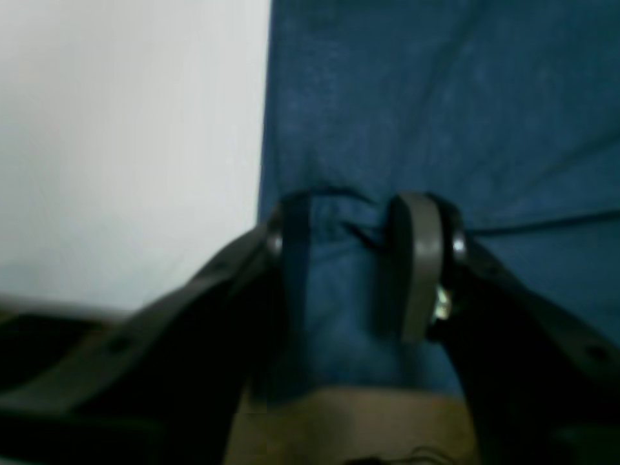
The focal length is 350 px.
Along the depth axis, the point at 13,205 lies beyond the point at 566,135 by 2.8 centimeters.
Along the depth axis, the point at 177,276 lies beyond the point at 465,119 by 2.4 centimeters.
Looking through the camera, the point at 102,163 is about 13.8 centimeters away.
